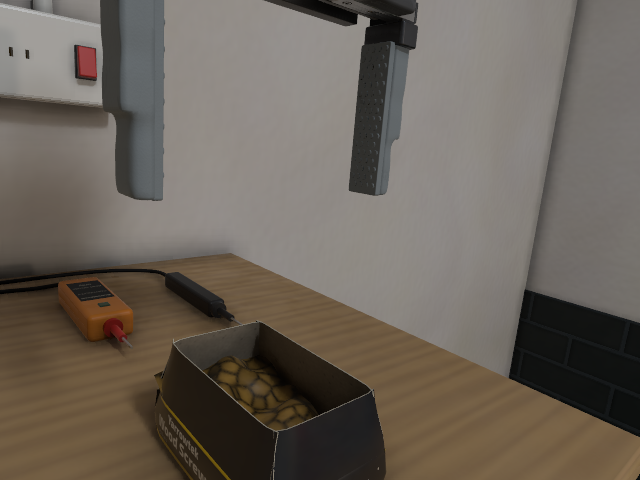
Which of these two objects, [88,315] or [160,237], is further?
[160,237]

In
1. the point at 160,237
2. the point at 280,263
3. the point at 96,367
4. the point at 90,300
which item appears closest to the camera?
the point at 96,367

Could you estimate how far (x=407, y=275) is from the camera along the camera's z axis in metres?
0.935

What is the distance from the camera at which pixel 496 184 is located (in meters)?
1.096

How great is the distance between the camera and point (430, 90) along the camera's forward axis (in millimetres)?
858

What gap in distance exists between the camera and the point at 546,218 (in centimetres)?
127.3

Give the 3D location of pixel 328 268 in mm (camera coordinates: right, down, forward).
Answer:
(15, 49, 779)

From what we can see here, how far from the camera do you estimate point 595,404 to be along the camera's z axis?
47.64 inches

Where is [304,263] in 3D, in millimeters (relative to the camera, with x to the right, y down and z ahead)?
(-25, 38, 740)

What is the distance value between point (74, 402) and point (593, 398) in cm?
133.0

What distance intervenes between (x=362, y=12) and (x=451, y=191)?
810 millimetres

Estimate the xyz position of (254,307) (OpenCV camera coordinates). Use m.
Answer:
(-0.064, 0.066, 0.441)

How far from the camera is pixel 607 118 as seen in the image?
1141 mm

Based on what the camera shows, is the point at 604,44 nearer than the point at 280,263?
No

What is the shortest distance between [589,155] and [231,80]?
100.7 centimetres

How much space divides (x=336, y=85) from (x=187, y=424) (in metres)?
0.598

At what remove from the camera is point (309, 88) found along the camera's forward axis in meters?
0.673

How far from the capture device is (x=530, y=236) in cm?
128.4

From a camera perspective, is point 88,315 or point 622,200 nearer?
point 88,315

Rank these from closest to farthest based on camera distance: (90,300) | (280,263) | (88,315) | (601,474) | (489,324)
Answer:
(601,474)
(88,315)
(90,300)
(280,263)
(489,324)

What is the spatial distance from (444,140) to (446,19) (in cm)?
22.3

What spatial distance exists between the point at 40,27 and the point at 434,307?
874 mm

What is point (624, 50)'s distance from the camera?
1.103 metres
